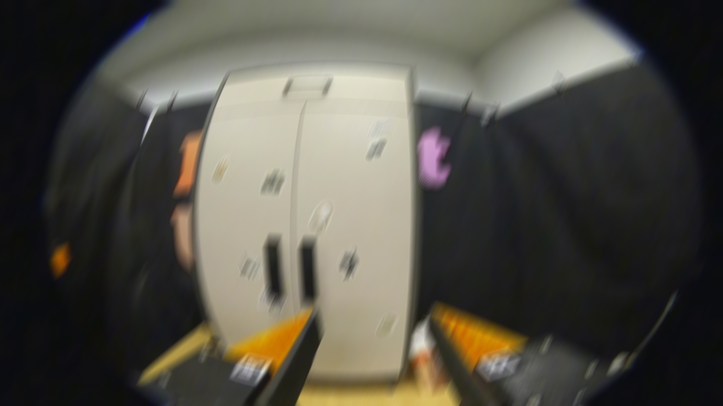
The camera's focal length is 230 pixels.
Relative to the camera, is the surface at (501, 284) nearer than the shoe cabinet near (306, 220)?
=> No.
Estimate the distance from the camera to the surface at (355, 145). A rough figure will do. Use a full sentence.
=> The camera depth at the surface at (355, 145) is 51cm.
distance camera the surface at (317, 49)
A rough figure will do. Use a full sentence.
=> The range from the camera to the surface at (317, 49) is 158cm.
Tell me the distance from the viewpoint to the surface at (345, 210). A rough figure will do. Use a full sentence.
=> From the lens, the surface at (345, 210) is about 49cm away.
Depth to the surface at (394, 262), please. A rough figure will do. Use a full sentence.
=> The picture puts the surface at (394, 262) at a depth of 49cm.
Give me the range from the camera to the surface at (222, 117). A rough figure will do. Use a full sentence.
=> The surface at (222, 117) appears at a camera distance of 49cm.
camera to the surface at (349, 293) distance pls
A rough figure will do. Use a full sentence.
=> From the viewpoint of this photo, the surface at (349, 293) is 48cm away.
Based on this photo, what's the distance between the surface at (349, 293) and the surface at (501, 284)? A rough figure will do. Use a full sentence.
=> The real-world distance between the surface at (349, 293) and the surface at (501, 284) is approximately 98cm.
